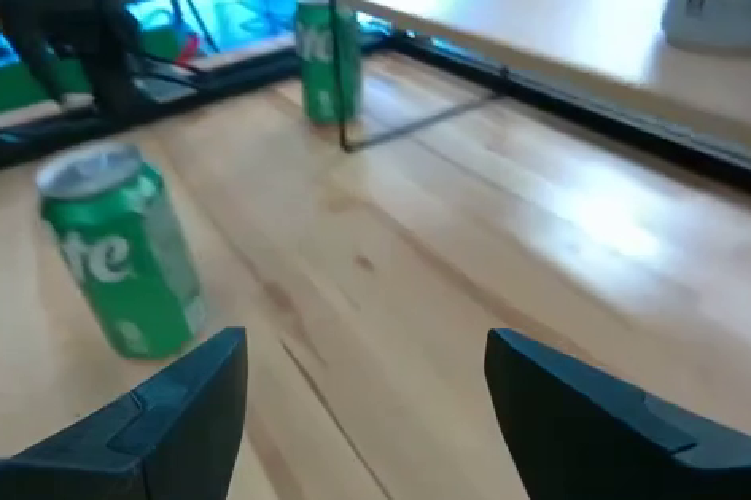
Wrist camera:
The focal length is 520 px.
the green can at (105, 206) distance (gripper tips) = 7.6 inches.
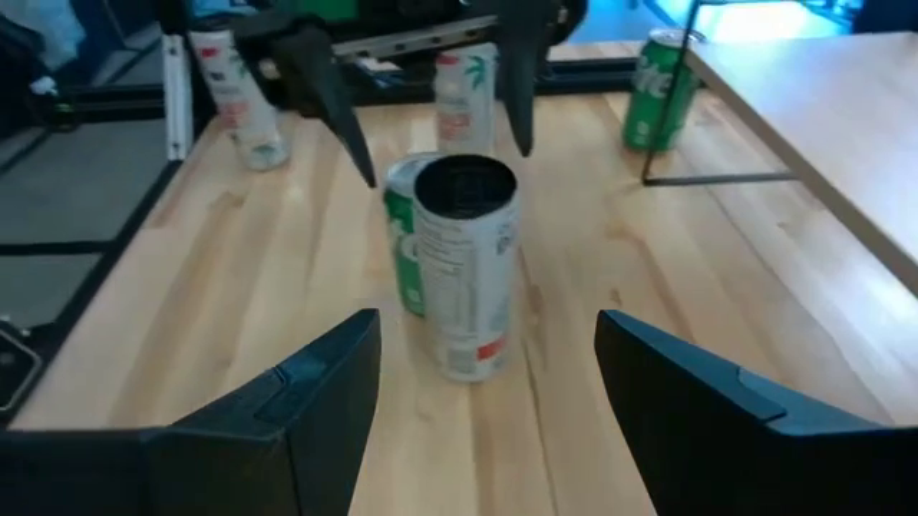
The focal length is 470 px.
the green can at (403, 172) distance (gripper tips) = 8.6 inches.
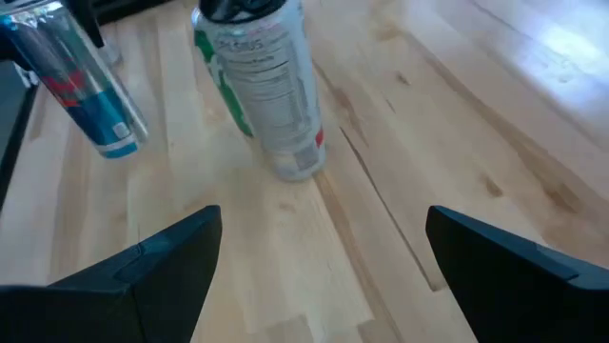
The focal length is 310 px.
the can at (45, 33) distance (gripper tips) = 10.0 inches.
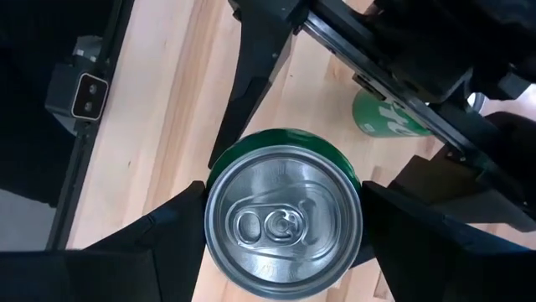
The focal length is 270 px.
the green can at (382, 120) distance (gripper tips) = 7.1 inches.
